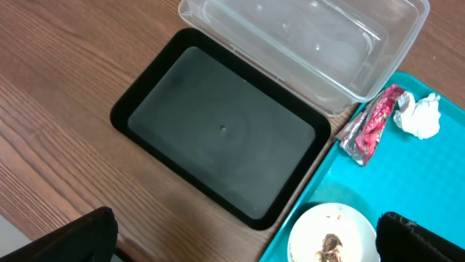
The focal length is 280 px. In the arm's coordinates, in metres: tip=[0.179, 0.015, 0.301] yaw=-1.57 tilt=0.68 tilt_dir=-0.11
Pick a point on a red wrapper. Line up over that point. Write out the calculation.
Red wrapper: pixel (360, 133)
Where the gripper would land: (227, 196)
Error right in the image ≈ 0.192 m
Error up in the image ≈ 0.091 m
Image right, in the arm's axes = (cos(yaw), sin(yaw)) = (cos(-1.57), sin(-1.57)) = (0.001, -1.000)
Image up, in the arm's axes = (-sin(yaw), cos(yaw)) = (1.000, 0.001)
Move = error right * image right + error up * image up = 0.192 * (0.001, -1.000) + 0.091 * (1.000, 0.001) = (0.091, -0.192) m
New position = tip + move = (0.179, 0.015) + (0.091, -0.192) = (0.270, -0.177) m
Length of the move = sqrt(0.091^2 + (-0.192)^2) = 0.212 m
Lined up already (within 0.02 m)? 0.212 >= 0.02, so no
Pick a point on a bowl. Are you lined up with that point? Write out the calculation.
Bowl: pixel (330, 218)
Where the gripper would land: (227, 196)
Error right in the image ≈ 0.145 m
Error up in the image ≈ -0.029 m
Image right, in the arm's axes = (cos(yaw), sin(yaw)) = (cos(-1.57), sin(-1.57)) = (0.001, -1.000)
Image up, in the arm's axes = (-sin(yaw), cos(yaw)) = (1.000, 0.001)
Move = error right * image right + error up * image up = 0.145 * (0.001, -1.000) + (-0.029) * (1.000, 0.001) = (-0.029, -0.145) m
New position = tip + move = (0.179, 0.015) + (-0.029, -0.145) = (0.150, -0.130) m
Length of the move = sqrt((-0.029)^2 + (-0.145)^2) = 0.148 m
Lined up (within 0.02 m)? 0.148 >= 0.02, so no
